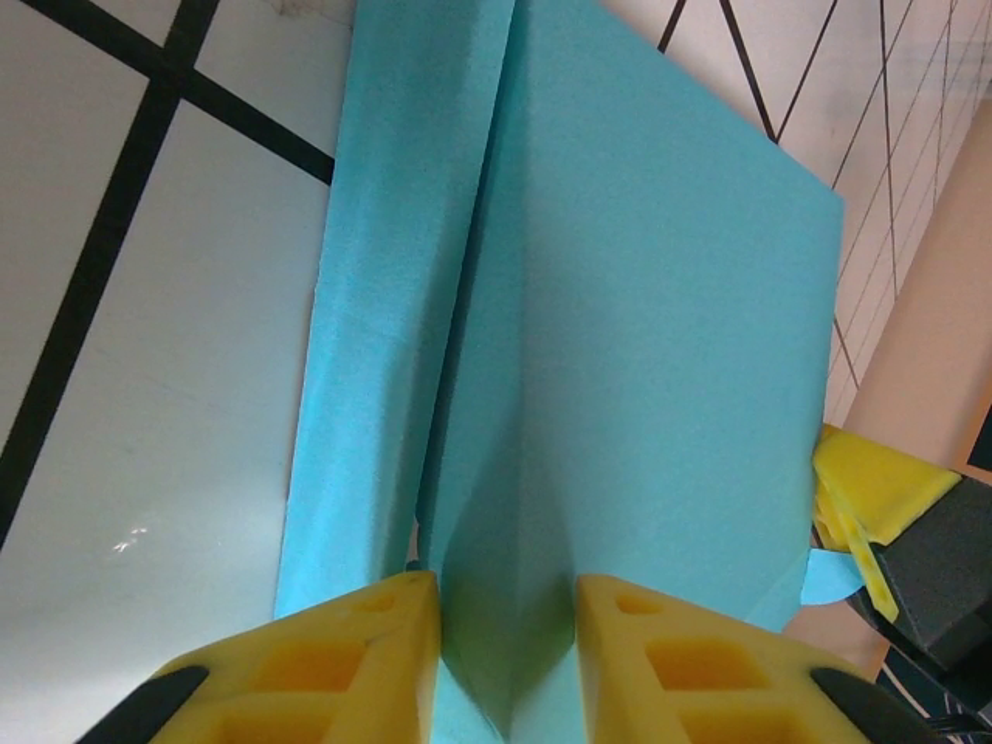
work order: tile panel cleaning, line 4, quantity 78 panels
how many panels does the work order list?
78 panels

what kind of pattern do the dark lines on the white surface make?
a grid

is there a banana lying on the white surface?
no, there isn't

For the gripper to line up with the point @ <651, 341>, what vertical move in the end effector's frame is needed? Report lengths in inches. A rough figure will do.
Should be 1 inch up.

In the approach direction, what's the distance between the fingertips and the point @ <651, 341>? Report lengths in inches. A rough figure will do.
2 inches.

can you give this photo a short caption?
gripper at a folded blue sheet

